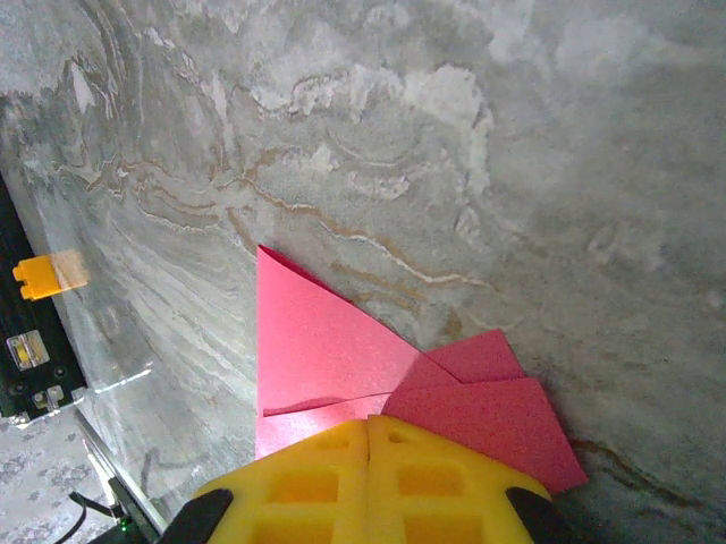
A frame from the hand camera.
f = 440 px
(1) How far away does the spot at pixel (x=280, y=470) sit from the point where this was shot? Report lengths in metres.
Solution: 0.070 metres
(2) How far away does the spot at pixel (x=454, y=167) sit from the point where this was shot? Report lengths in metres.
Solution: 0.061 metres
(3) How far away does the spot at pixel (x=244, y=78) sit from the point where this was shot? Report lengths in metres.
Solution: 0.089 metres
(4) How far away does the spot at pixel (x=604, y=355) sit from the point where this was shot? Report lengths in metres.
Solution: 0.054 metres
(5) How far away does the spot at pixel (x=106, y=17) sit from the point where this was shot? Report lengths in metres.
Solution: 0.129 metres
